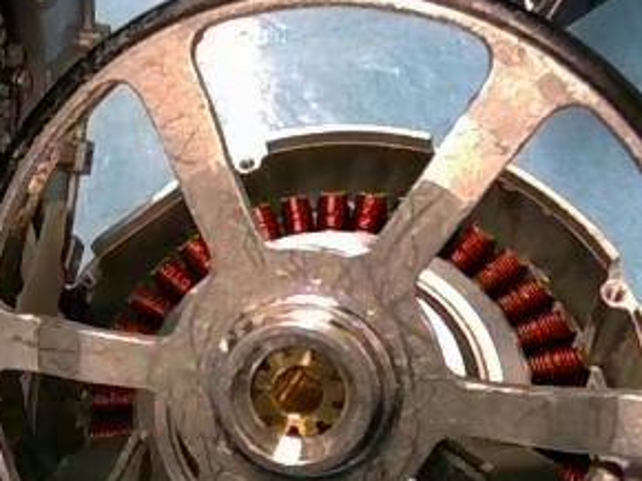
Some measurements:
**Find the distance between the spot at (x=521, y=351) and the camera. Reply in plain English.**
Around 131 mm.

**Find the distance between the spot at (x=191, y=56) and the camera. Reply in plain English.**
Around 102 mm.

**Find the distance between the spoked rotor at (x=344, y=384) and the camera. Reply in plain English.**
Around 92 mm.

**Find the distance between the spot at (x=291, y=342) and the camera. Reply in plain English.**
Around 92 mm.

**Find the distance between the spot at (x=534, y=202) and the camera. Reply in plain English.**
Around 143 mm.

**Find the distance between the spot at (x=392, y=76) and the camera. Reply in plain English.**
Around 203 mm.

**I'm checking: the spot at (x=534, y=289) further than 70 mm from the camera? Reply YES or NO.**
YES.

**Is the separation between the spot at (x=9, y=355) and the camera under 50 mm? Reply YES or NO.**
NO.

